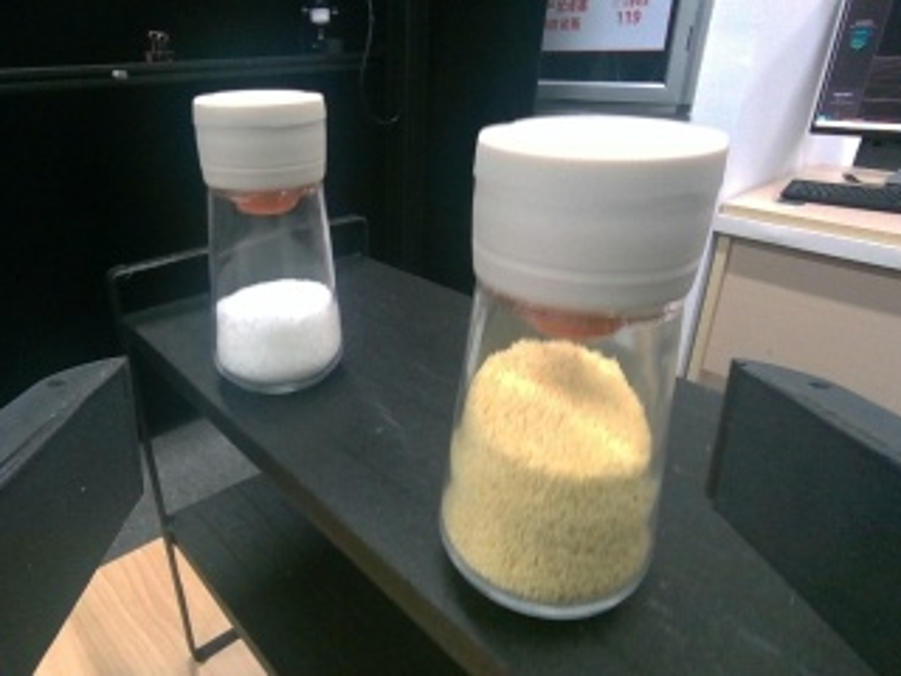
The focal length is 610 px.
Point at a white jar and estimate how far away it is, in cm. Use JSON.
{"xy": [277, 330], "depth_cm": 31.0}
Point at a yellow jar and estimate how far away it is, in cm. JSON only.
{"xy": [558, 466], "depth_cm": 17.6}
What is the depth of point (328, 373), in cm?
34.3
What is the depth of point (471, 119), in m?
1.56
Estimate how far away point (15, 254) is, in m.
1.22
